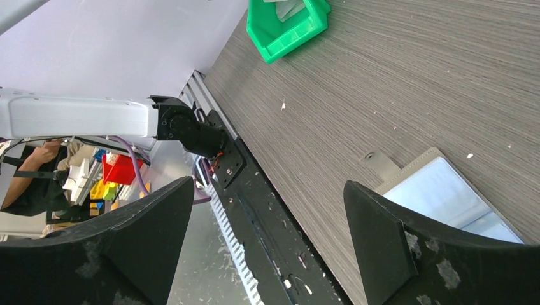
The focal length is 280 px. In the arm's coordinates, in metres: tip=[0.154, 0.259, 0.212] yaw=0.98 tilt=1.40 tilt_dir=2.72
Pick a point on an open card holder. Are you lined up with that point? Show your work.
Open card holder: at (439, 190)
Going straight down, the gripper lands at: (404, 231)
Offset right in the picture ≈ 0.043 m
Offset up in the picture ≈ 0.031 m
Picture right, in the arm's axes = (cos(yaw), sin(yaw)) = (cos(0.98), sin(0.98)) = (0.557, 0.830)
Picture up, in the arm's axes = (-sin(yaw), cos(yaw)) = (-0.830, 0.557)
Move = offset right × picture right + offset up × picture up = 0.043 × (0.557, 0.830) + 0.031 × (-0.830, 0.557) = (-0.002, 0.053) m
Goal = tip + move = (0.154, 0.259) + (-0.002, 0.053) = (0.152, 0.312) m
Length of the move = √((-0.002)² + 0.053²) = 0.053 m
Lined up (within 0.02 m)? 0.053 ≥ 0.02, so no
